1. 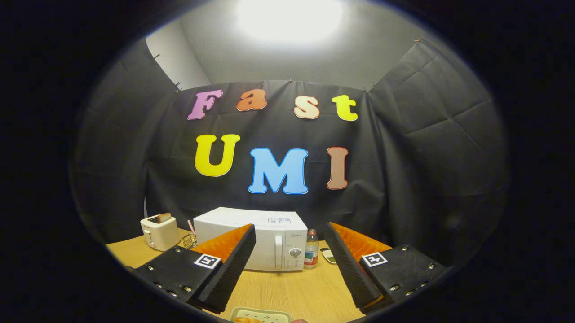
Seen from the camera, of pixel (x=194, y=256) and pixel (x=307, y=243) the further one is pixel (x=307, y=243).
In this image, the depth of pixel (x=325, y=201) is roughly 32.6 in.
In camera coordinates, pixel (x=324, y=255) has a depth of 21.1 in.
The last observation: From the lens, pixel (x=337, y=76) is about 65.5 in away.
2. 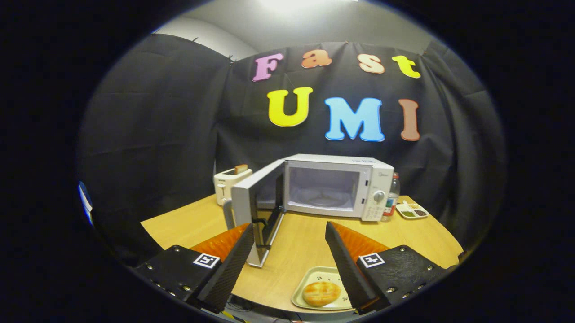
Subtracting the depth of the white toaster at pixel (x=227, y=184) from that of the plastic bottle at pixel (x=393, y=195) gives -5.4 in.
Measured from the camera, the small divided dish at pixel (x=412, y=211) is 17.8 in away.
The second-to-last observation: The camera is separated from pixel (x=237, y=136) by 34.4 in.
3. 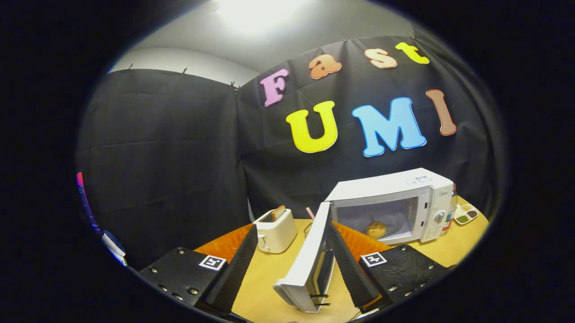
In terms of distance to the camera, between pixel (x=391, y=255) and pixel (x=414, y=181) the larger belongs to pixel (x=414, y=181).
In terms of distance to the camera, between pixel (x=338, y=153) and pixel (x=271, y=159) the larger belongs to pixel (x=271, y=159).
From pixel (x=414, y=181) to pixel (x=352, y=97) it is 23.3 in.
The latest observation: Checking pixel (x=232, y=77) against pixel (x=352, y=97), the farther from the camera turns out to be pixel (x=232, y=77).
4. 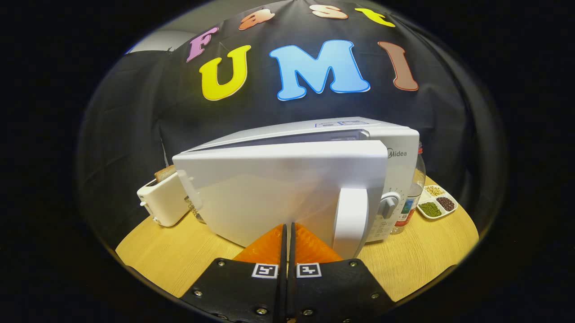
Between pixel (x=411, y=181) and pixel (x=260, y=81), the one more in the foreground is pixel (x=411, y=181).
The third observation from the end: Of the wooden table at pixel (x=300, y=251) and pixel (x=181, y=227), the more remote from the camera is pixel (x=181, y=227).
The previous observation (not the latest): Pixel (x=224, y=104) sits 38.0 in from the camera.
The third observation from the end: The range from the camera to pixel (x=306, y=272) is 9.2 in.
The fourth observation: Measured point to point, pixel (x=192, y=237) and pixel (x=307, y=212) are 14.8 in apart.
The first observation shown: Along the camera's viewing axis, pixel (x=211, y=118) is 34.8 in out.
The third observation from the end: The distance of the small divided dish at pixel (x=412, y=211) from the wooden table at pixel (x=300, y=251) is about 20.4 in.
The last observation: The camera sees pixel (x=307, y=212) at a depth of 5.2 in.
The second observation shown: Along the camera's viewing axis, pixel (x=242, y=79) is 37.5 in out.
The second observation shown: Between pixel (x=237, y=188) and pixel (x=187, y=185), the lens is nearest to pixel (x=237, y=188).
